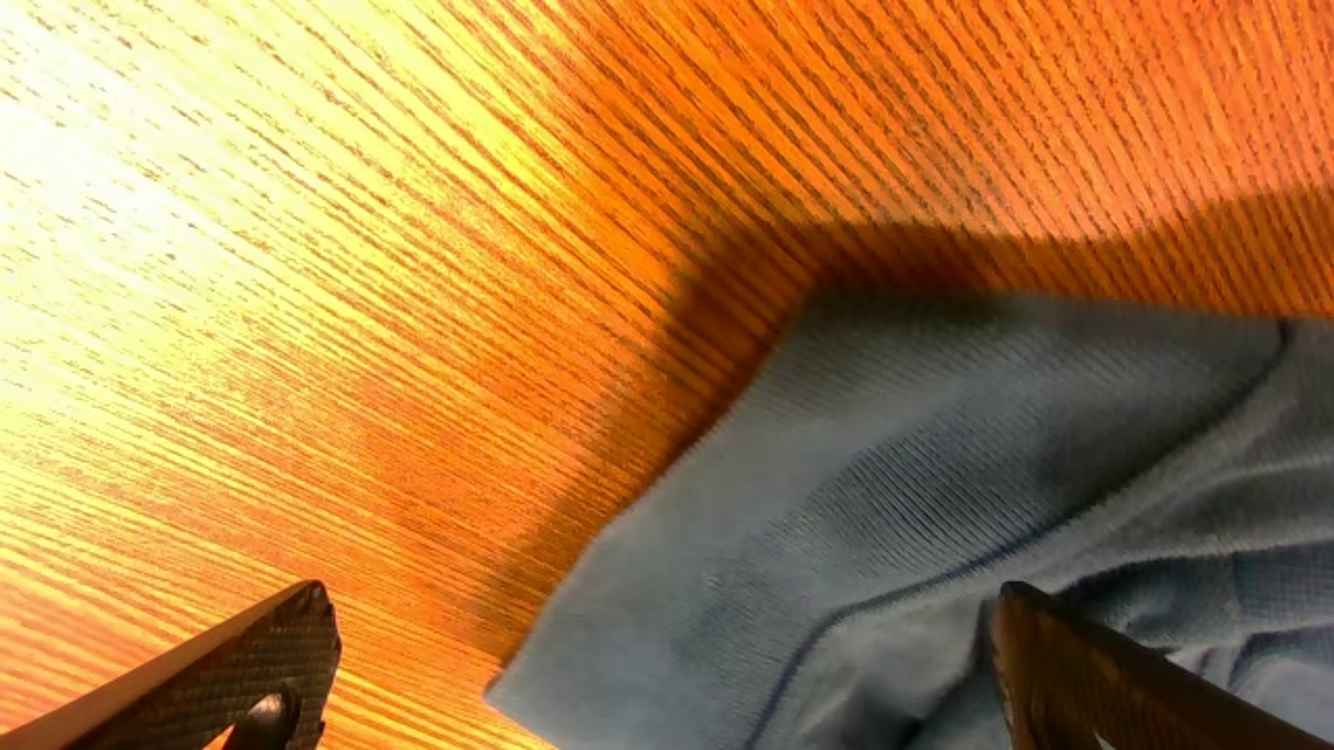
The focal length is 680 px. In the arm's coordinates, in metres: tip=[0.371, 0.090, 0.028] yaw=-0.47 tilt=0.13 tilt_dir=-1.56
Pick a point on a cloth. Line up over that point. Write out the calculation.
Cloth: pixel (1072, 446)
Spot straight below the gripper: (652, 438)
Error right in the image ≈ 0.082 m
Error up in the image ≈ -0.002 m
Image right, in the arm's axes = (cos(yaw), sin(yaw)) = (cos(-0.47), sin(-0.47)) = (0.892, -0.453)
Image up, in the arm's axes = (-sin(yaw), cos(yaw)) = (0.453, 0.892)
Move = error right * image right + error up * image up = 0.082 * (0.892, -0.453) + (-0.002) * (0.453, 0.892) = (0.072, -0.039) m
Target = tip + move = (0.371, 0.090) + (0.072, -0.039) = (0.443, 0.051) m
Length of the move = sqrt(0.072^2 + (-0.039)^2) = 0.082 m
Already lined up (within 0.02 m)? 0.082 >= 0.02, so no
